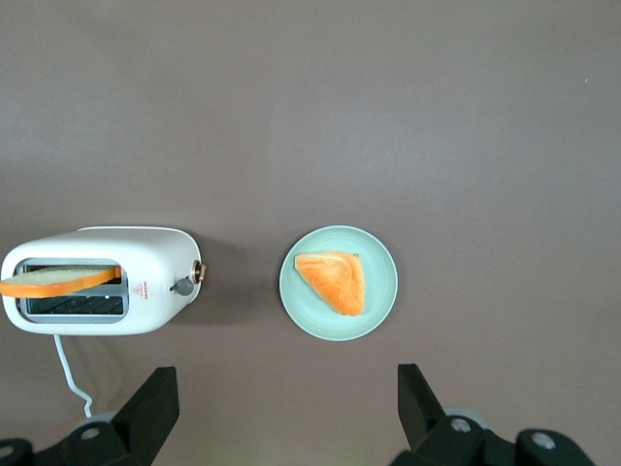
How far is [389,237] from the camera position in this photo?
0.638 m

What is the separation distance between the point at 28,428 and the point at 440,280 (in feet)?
2.590

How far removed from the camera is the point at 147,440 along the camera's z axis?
11.4 centimetres

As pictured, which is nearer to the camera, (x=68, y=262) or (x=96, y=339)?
(x=68, y=262)

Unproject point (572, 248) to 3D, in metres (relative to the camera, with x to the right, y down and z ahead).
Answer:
(0.448, 0.024, 0.642)

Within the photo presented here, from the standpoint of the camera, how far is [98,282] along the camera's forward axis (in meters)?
0.474

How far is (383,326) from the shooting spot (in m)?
0.656

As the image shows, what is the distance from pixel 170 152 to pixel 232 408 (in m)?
0.464

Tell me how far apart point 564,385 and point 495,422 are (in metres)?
0.141

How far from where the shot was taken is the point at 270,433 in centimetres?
68.0

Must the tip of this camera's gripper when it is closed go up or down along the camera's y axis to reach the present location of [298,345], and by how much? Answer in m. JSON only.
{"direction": "down", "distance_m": 0.143}

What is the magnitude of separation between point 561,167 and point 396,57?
33.5 centimetres

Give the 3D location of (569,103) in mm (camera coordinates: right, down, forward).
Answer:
(424, -218, 617)

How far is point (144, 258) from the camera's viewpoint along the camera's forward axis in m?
0.486

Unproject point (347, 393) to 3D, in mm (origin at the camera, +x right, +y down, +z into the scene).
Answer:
(60, 288, 671)

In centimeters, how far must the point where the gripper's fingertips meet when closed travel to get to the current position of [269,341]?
52.8

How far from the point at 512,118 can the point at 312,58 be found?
1.136ft

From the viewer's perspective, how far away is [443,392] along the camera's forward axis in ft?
2.203

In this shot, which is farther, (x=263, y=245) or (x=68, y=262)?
(x=263, y=245)

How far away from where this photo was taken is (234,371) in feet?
2.188

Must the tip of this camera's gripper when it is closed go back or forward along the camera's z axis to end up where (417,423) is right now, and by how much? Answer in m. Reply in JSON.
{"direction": "back", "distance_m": 0.043}

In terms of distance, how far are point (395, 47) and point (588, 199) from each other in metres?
0.418

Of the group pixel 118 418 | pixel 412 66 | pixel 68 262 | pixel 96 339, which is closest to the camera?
pixel 118 418

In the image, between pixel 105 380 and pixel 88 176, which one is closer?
pixel 88 176

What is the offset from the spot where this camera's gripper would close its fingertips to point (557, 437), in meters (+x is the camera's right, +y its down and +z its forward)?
(0.067, -0.005, -0.068)

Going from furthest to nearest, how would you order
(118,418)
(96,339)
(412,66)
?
(96,339), (412,66), (118,418)

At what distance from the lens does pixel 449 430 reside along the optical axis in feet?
0.306
